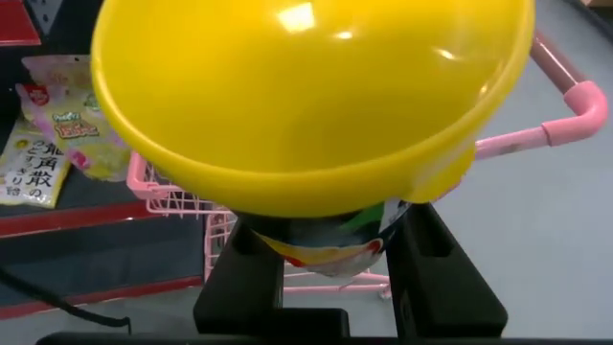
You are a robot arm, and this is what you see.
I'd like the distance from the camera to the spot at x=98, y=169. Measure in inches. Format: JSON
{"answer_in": 24.9}
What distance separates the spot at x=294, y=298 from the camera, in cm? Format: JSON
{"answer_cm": 101.5}
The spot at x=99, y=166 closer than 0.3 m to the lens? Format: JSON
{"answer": false}
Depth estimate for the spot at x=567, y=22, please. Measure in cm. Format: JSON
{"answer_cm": 208.4}
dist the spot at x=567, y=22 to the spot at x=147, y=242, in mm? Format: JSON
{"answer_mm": 2796}
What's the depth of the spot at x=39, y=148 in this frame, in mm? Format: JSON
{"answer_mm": 665}
